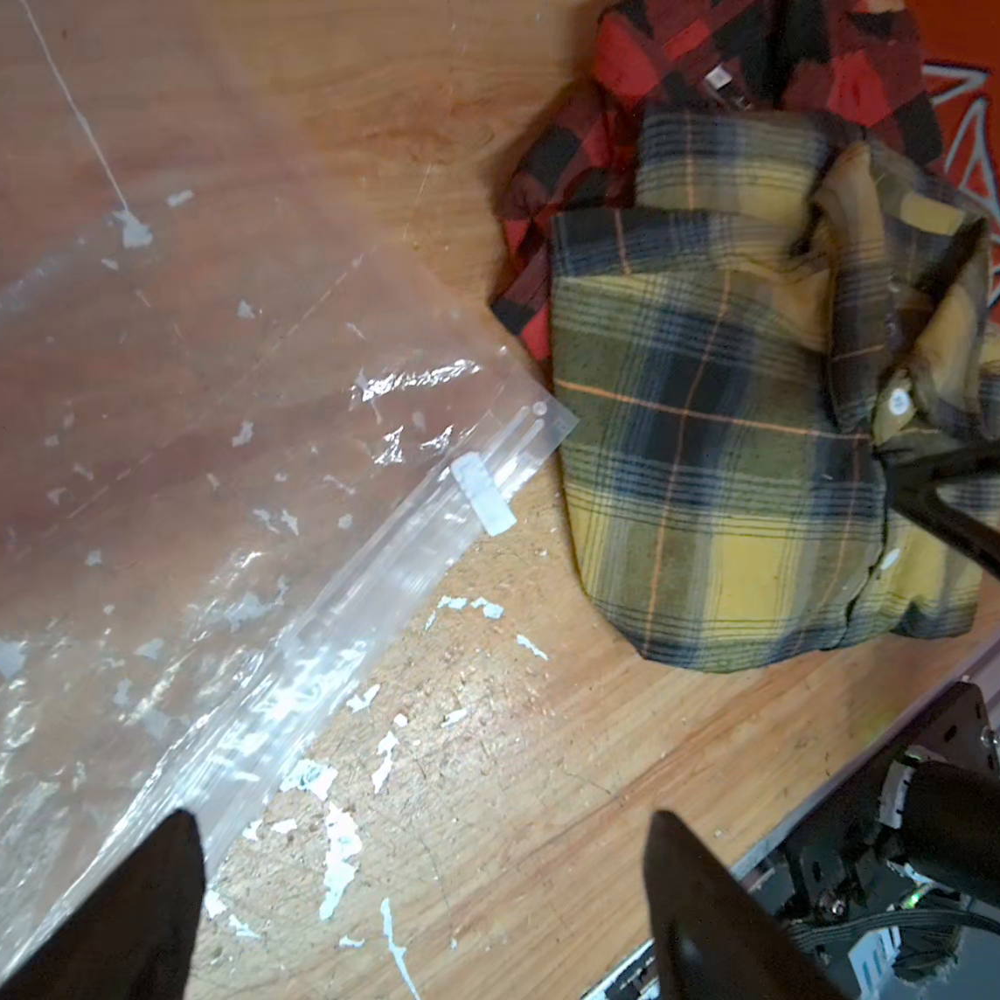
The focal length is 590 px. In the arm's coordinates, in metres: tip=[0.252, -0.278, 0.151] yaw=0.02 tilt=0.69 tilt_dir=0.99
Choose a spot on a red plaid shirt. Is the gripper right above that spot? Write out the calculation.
Red plaid shirt: pixel (659, 53)
Spot straight below the gripper: (262, 685)
Offset right in the picture ≈ 0.163 m
Offset up in the picture ≈ 0.256 m
Picture right, in the arm's axes = (cos(yaw), sin(yaw)) = (cos(0.02), sin(0.02)) = (1.000, 0.020)
Picture up, in the arm's axes = (-sin(yaw), cos(yaw)) = (-0.020, 1.000)
Move = offset right × picture right + offset up × picture up = 0.163 × (1.000, 0.020) + 0.256 × (-0.020, 1.000) = (0.158, 0.259) m
New position = tip + move = (0.252, -0.278) + (0.158, 0.259) = (0.410, -0.019) m
Distance to move = √(0.158² + 0.259²) = 0.303 m
Lined up (within 0.02 m)? 0.303 ≥ 0.02, so no
